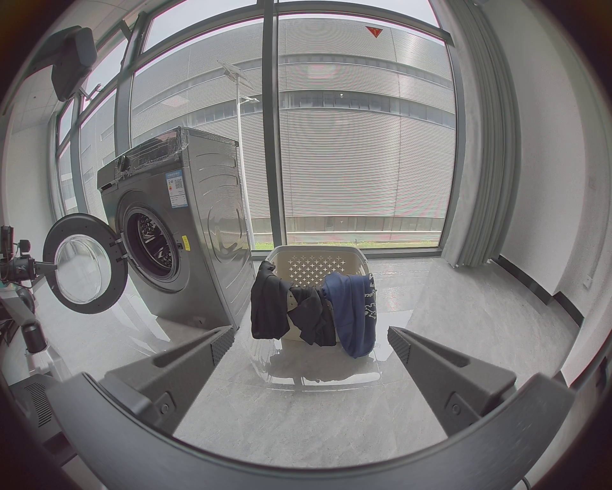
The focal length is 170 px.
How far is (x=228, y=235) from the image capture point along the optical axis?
65.8 centimetres

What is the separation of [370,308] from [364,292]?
68 millimetres

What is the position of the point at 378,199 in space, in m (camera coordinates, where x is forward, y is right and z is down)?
(1.191, 0.550, -0.346)

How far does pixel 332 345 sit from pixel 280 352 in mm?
218

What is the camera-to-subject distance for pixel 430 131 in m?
0.931

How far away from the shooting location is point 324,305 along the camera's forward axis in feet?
1.618

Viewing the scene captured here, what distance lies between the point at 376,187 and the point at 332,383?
1.225 metres

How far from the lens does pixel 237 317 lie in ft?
2.311

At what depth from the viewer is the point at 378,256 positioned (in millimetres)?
1294

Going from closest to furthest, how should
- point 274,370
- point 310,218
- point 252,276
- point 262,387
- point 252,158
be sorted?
1. point 262,387
2. point 274,370
3. point 252,276
4. point 252,158
5. point 310,218

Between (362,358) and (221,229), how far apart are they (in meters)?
0.763

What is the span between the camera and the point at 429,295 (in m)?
0.854

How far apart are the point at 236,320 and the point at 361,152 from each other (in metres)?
1.278

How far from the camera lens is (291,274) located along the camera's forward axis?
787 millimetres

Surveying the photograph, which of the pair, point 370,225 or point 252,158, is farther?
point 370,225

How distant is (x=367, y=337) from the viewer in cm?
51.5

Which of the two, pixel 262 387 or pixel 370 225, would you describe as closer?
pixel 262 387

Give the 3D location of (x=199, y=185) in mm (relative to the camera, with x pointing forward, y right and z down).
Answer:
(453, -342, -187)

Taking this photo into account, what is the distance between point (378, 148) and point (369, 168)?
0.162m

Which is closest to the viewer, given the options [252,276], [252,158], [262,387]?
[262,387]

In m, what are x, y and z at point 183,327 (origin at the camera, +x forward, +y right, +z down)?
(0.684, -0.648, 0.436)

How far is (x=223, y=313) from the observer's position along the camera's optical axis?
607mm
